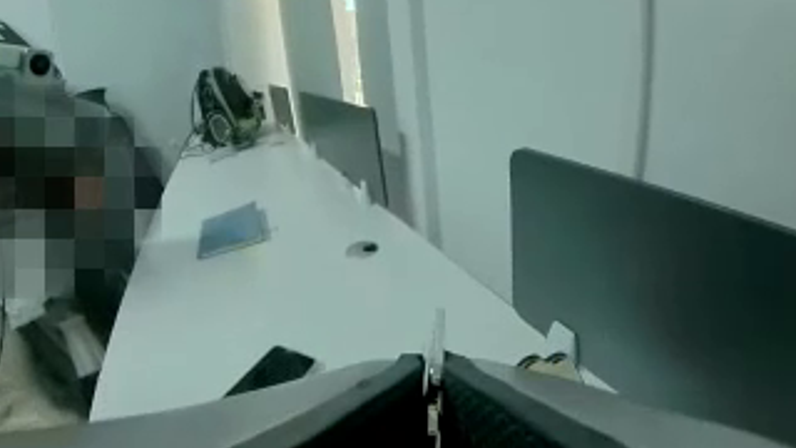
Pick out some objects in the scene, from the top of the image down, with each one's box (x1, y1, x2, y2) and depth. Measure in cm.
1. dark gray desk divider: [298, 92, 391, 207], 98.7 cm
2. blue notebook: [197, 202, 269, 259], 84.6 cm
3. black smartphone: [226, 346, 316, 396], 44.2 cm

